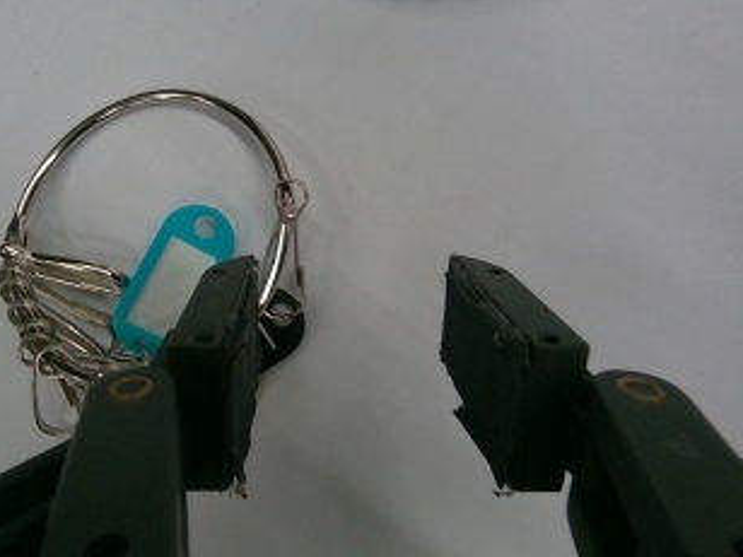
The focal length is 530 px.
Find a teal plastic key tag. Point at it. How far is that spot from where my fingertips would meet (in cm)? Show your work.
Where the fingertips would meet: pixel (349, 297), depth ≈ 11.2 cm
Teal plastic key tag: pixel (194, 244), depth ≈ 15.2 cm
Forward = object depth - fingertip depth = 15.2 - 11.2 = 4.0 cm
Right of the fingertips ≈ -4.2 cm
Down from the fingertips ≈ -1.3 cm
Distance = √(forward² + right² + down²) = √(4.0² + (-4.2)² + (-1.3)²) = 5.9 cm
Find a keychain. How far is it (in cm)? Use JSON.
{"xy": [44, 280], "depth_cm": 15.5}
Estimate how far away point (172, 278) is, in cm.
15.3
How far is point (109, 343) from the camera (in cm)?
15.8
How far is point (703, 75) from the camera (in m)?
0.152
